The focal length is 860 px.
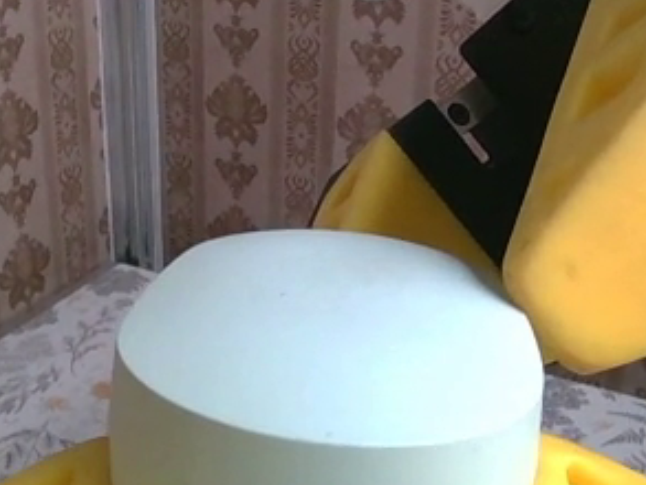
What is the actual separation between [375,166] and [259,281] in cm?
7.9

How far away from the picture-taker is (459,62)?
2.346 feet

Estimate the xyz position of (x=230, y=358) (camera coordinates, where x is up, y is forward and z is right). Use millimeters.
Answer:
(-10, 80, -9)

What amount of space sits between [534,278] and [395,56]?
66.8 centimetres

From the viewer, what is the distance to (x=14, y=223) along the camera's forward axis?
0.77 metres

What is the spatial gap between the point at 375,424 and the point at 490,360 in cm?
1.6

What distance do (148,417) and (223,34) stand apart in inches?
29.90

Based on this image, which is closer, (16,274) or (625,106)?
(625,106)

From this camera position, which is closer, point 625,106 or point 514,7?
point 625,106

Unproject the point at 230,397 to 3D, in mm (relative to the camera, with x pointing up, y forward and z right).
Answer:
(-13, 75, -8)

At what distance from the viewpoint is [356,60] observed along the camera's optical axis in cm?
75.5

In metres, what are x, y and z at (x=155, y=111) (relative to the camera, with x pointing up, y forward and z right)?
(0.134, 0.864, -0.171)

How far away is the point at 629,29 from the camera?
0.10 metres

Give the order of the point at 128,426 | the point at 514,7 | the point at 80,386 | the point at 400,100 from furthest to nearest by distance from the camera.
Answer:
1. the point at 400,100
2. the point at 80,386
3. the point at 514,7
4. the point at 128,426

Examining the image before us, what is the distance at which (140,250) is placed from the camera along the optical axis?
3.003ft

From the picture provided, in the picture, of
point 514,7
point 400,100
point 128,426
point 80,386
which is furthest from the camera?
point 400,100

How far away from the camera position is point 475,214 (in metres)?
0.17

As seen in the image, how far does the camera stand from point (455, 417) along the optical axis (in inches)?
2.98

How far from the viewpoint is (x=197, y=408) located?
7.4 centimetres

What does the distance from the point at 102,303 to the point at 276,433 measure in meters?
0.75

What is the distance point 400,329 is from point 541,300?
0.055 feet

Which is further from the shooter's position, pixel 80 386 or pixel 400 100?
pixel 400 100

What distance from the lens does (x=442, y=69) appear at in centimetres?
72.4
